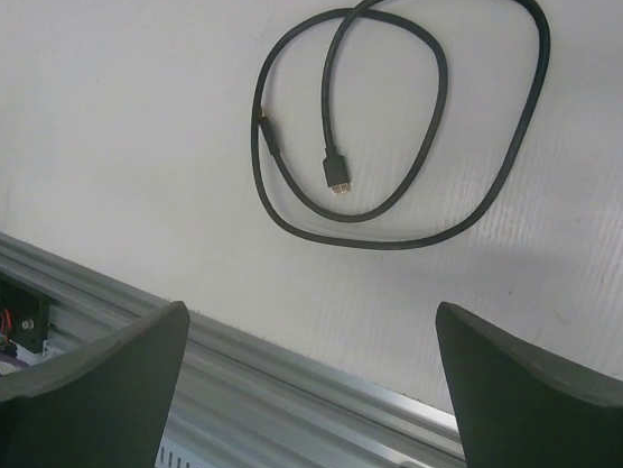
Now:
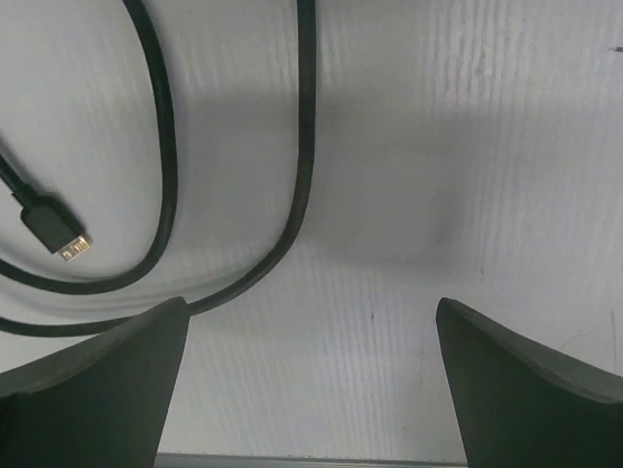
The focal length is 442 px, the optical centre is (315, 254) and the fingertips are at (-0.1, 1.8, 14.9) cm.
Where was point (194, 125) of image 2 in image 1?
[443, 140]
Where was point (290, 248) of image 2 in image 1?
[471, 226]
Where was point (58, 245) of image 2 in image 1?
[333, 183]
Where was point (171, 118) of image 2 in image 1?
[435, 132]
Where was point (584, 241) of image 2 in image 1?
out of view
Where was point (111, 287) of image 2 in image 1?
[347, 220]
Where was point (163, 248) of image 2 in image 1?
[389, 206]
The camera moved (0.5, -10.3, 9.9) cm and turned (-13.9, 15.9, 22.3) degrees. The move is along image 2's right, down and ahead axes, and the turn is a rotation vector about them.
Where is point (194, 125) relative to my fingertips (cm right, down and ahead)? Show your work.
Match in image 1: (443, 140)
Lens distortion: small
Corrected for the turn = (443, 140) rotated by (13.9, -15.9, -22.3) degrees = (248, 2)
Disparity in y = 2 − 125 = -123 px
Pixels from centre = 2 − 254 = -252 px
Depth = (focal length × move down − pixels from centre × move ahead) ÷ disparity = (442 × (-10.3) − (-252) × 9.9) ÷ (-123) = (-4552.6 − (-2494.8)) ÷ (-123) = -2057.8 ÷ (-123) = 16.7 cm
Right of the camera = (x − centre x) × depth ÷ focal length = (194 − 315) × 16.7 ÷ 442 = -4.6 cm
Down from the camera = (y − centre y) × depth ÷ focal length = (125 − 254) × 16.7 ÷ 442 = -4.9 cm
From the fingertips = (right, down, depth) − fingertips = (-4.6, -4.9, 16.7) − (-0.1, 1.8, 14.9) = (-4.5, -6.7, 1.8) cm
If I closed now, would that point be between the fingertips? no
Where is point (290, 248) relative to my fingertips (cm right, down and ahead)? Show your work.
Match in image 1: (471, 226)
Lens distortion: small
Corrected for the turn = (471, 226) rotated by (13.9, -15.9, -22.3) degrees = (307, 86)
Disparity in y = 86 − 248 = -162 px
Pixels from centre = 86 − 254 = -168 px
Depth = (focal length × move down − pixels from centre × move ahead) ÷ disparity = (442 × (-10.3) − (-168) × 9.9) ÷ (-162) = (-4552.6 − (-1663.2)) ÷ (-162) = -2889.4 ÷ (-162) = 17.8 cm
Right of the camera = (x − centre x) × depth ÷ focal length = (290 − 315) × 17.8 ÷ 442 = -1.0 cm
Down from the camera = (y − centre y) × depth ÷ focal length = (248 − 254) × 17.8 ÷ 442 = -0.2 cm
From the fingertips = (right, down, depth) − fingertips = (-1.0, -0.2, 17.8) − (-0.1, 1.8, 14.9) = (-0.9, -2.0, 2.9) cm
If I closed now, would that point be between the fingertips? no
